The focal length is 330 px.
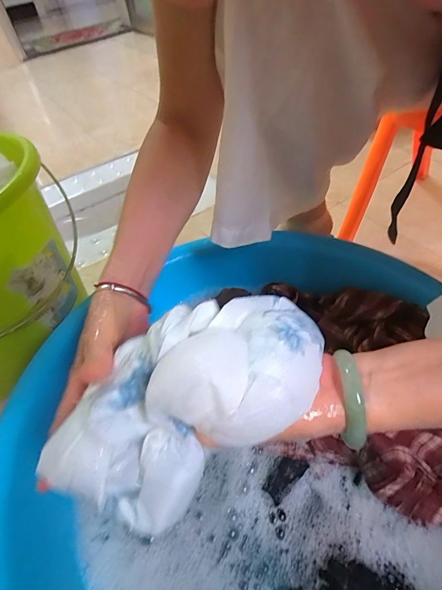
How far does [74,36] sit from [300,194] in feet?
7.96

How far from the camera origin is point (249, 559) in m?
0.31

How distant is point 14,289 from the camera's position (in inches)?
15.81

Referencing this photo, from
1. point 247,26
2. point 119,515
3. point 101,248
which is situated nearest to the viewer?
point 119,515

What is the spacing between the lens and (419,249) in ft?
2.16

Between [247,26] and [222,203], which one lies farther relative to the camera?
[222,203]

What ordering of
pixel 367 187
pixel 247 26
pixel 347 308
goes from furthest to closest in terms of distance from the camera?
pixel 367 187
pixel 347 308
pixel 247 26

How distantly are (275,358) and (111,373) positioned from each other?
0.416 ft

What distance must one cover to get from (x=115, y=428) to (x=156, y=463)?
0.118ft

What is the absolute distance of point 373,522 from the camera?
1.020ft

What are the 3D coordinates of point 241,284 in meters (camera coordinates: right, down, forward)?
(0.031, -0.016, 0.491)

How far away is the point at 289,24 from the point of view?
239 millimetres

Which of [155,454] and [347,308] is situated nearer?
[155,454]

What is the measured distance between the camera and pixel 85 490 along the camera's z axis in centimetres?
21.4

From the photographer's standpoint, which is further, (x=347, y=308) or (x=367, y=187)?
(x=367, y=187)

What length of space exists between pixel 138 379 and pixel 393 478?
24.4 cm

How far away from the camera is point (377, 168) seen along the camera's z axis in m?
0.55

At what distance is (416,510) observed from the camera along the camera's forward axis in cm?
30.4

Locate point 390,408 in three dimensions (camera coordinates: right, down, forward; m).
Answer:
(0.108, 0.072, 0.211)

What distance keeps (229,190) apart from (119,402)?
0.22m

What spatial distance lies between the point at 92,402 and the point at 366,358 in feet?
0.64

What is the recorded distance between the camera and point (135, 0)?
193.0 cm

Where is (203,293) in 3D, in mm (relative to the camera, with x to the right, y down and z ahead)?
(-25, -2, 489)
